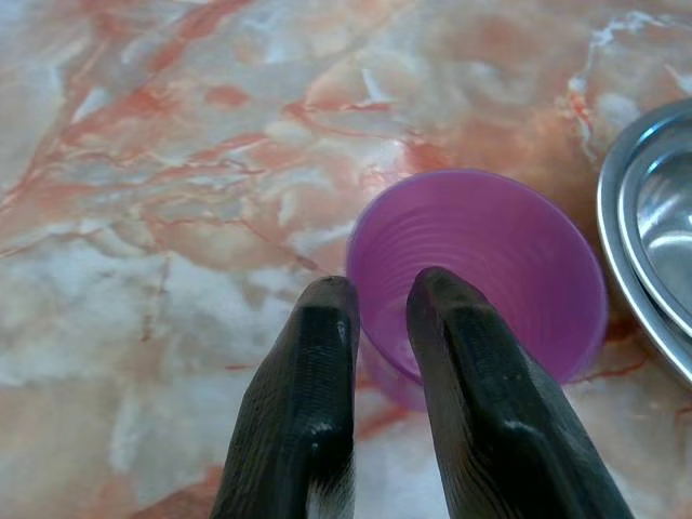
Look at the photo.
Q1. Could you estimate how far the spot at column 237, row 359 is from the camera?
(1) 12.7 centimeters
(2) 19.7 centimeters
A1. (2)

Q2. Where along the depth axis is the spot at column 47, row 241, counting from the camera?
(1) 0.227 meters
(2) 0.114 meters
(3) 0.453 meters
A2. (1)

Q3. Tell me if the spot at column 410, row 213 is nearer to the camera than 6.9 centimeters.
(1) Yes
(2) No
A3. (2)

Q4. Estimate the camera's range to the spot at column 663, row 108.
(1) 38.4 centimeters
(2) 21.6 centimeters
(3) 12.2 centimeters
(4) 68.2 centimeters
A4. (2)

